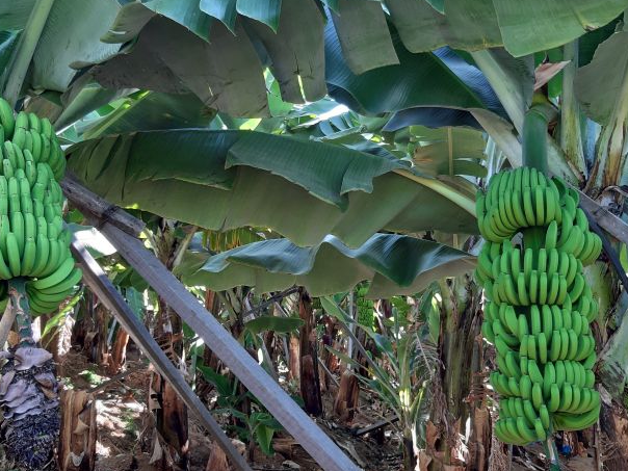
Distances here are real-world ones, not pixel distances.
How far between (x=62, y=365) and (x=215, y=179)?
541 cm

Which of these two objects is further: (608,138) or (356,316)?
(356,316)

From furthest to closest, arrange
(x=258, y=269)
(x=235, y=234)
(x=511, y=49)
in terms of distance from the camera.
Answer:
(x=235, y=234)
(x=258, y=269)
(x=511, y=49)

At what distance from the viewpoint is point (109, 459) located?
626 cm

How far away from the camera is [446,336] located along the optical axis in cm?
425

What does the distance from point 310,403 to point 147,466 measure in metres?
1.97

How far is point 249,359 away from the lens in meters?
2.03

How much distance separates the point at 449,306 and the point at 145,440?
330cm

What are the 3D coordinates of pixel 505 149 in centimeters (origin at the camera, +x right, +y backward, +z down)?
(71, -279, -32)

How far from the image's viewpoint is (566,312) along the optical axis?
6.65 feet

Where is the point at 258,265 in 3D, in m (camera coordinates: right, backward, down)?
(-0.25, -3.40, 0.14)

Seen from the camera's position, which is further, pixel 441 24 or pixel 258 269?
pixel 258 269

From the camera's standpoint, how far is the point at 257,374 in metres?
1.99

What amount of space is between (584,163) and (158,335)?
352cm

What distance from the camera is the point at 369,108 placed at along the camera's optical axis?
2.75m

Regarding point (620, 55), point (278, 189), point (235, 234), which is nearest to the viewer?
point (620, 55)

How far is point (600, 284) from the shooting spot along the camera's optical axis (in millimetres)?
2549

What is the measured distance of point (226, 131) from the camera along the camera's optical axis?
288cm

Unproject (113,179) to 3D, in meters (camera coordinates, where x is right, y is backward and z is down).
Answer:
(-0.76, -2.82, -0.21)

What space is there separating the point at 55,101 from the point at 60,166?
384 mm

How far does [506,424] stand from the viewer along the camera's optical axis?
6.66 feet

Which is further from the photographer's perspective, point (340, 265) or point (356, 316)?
point (356, 316)

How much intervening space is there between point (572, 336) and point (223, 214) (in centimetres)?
150
